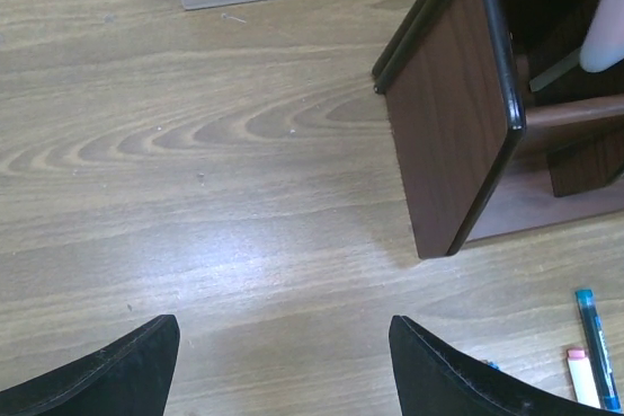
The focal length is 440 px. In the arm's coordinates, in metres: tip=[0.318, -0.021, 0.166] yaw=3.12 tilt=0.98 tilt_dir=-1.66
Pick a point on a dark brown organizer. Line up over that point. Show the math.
Dark brown organizer: at (499, 158)
Spot straight below the gripper: (271, 321)
Offset right in the picture ≈ 0.095 m
Offset up in the picture ≈ 0.071 m
Picture right, in the arm's axes = (cos(yaw), sin(yaw)) = (cos(3.12), sin(3.12)) = (-1.000, 0.022)
Picture up, in the arm's axes = (-sin(yaw), cos(yaw)) = (-0.022, -1.000)
Move = offset right · picture right + offset up · picture up = 0.095 · (-1.000, 0.022) + 0.071 · (-0.022, -1.000) = (-0.097, -0.069) m
Target = tip + move = (0.318, -0.021) + (-0.097, -0.069) = (0.221, -0.090) m
Distance to move = √((-0.097)² + (-0.069)²) = 0.119 m
Lined up to begin with (within 0.02 m)? 0.119 ≥ 0.02, so no
